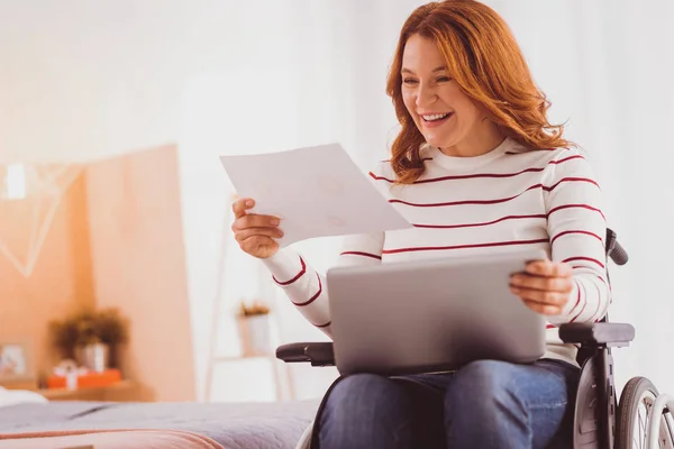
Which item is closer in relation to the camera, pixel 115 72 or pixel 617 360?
pixel 617 360

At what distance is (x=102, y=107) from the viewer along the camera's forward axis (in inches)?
172

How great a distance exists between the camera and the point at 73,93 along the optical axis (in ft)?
14.2

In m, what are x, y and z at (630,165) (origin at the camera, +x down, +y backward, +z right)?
(-0.19, -3.16, 0.93)

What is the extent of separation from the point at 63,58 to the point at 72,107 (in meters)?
0.21

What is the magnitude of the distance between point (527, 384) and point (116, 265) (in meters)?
3.19

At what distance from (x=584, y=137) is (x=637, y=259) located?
440mm

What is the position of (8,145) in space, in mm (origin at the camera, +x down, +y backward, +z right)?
(-333, -4180, -1381)

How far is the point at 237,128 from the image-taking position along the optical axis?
448 cm

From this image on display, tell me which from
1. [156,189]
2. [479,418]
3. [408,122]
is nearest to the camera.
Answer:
[479,418]

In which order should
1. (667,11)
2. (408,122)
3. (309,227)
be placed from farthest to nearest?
1. (667,11)
2. (408,122)
3. (309,227)

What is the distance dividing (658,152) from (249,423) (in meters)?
1.73

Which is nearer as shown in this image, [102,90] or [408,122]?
[408,122]

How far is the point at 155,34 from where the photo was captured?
14.5 ft

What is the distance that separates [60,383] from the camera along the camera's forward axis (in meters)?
4.11

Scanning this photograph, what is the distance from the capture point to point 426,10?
185 centimetres

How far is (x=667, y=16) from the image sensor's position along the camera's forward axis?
10.1 ft

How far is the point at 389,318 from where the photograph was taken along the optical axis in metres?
1.40

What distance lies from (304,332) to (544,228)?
2.53 metres

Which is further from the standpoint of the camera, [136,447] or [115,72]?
[115,72]

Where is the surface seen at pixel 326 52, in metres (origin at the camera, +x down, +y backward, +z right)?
(-0.73, -4.20, -0.05)

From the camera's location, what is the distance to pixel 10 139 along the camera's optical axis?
4.18 meters

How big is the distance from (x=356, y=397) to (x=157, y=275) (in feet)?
9.48
